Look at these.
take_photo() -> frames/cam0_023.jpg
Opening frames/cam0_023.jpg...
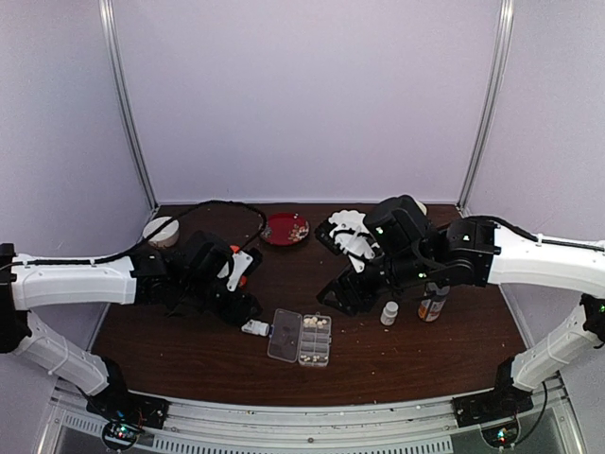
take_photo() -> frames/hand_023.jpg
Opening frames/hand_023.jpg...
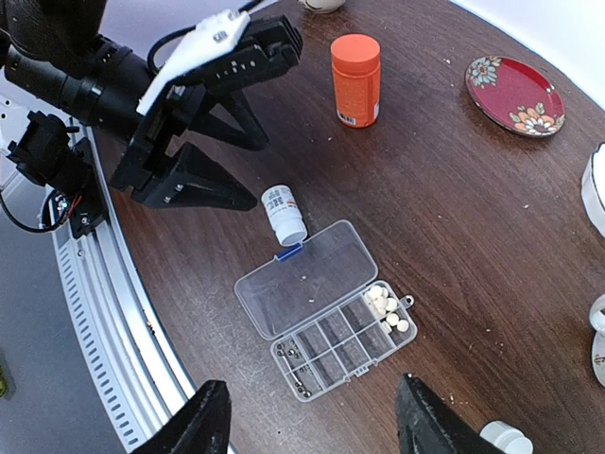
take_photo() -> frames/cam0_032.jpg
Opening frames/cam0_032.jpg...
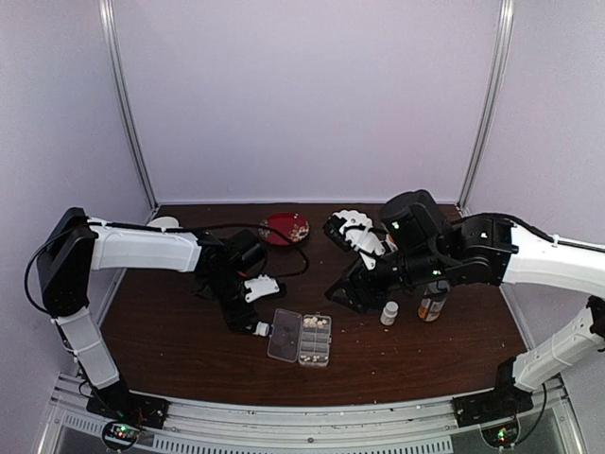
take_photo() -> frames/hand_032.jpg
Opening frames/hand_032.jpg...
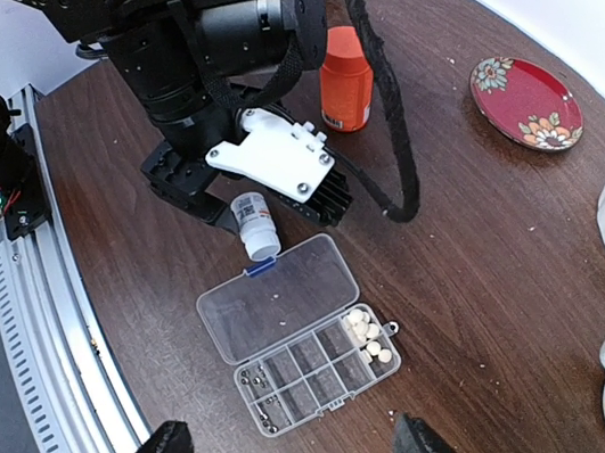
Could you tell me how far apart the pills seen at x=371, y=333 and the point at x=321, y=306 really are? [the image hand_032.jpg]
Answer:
51 millimetres
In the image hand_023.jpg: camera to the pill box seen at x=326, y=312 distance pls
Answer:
300 millimetres
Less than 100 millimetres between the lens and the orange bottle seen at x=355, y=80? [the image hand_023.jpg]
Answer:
No
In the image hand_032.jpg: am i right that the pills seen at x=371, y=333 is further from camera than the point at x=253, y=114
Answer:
Yes
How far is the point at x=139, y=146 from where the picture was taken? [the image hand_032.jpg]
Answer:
431 millimetres
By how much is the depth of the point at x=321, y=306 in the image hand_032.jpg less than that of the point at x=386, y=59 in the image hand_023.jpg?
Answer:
95 millimetres
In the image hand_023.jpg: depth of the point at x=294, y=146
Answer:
387 millimetres
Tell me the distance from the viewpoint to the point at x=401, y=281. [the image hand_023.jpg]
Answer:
305 millimetres
